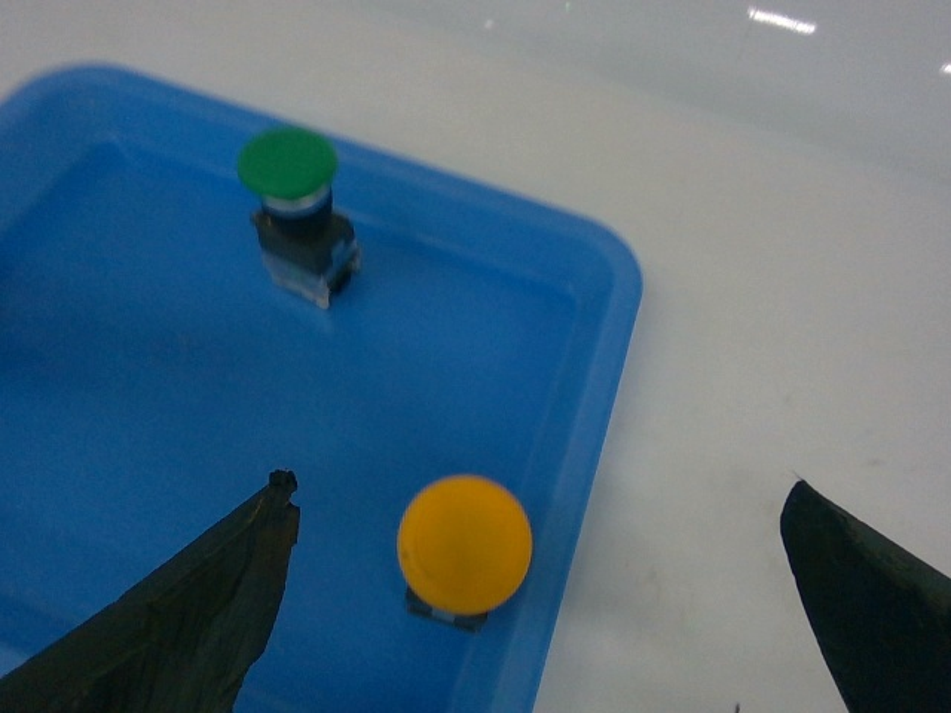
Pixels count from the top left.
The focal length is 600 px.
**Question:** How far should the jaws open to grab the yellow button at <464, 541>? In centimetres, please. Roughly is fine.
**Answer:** 4 centimetres

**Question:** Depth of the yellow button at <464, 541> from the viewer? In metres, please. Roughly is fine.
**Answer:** 0.17 metres

